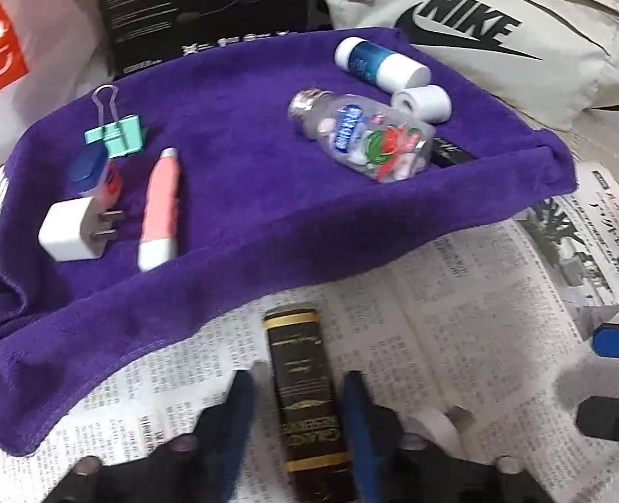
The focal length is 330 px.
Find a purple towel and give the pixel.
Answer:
[249,224]

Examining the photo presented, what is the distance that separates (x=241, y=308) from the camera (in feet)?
0.454

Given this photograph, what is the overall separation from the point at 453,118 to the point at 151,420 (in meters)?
0.269

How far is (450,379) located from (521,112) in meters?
0.305

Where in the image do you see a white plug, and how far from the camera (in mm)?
[74, 230], 129 mm

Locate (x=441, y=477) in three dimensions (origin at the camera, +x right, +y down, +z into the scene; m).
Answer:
(0.031, 0.050, 0.057)

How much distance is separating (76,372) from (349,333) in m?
0.119

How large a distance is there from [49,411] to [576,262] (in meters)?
0.301

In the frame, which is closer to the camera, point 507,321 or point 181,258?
point 181,258

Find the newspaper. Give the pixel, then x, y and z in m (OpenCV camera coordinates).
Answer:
[464,327], at (0.071, 0.033, 0.137)

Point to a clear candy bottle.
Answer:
(362,135)

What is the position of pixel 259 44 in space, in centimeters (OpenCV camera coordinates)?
(-3.9, -17.8, 24.0)

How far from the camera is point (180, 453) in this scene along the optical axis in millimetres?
66

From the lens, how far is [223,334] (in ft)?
0.432

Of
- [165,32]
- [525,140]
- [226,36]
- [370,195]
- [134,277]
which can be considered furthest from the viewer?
[226,36]

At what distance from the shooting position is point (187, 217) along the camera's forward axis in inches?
6.37

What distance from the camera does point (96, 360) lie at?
0.359 ft

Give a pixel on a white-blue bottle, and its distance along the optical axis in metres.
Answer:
(381, 64), 0.225 metres

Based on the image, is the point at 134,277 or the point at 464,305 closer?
the point at 134,277

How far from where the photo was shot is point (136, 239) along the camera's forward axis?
0.154 metres

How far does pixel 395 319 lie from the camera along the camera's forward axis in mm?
138

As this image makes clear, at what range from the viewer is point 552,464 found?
0.309ft

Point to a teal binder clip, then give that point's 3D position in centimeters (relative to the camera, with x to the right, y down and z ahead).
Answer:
[117, 135], at (-12.8, -8.3, 18.8)
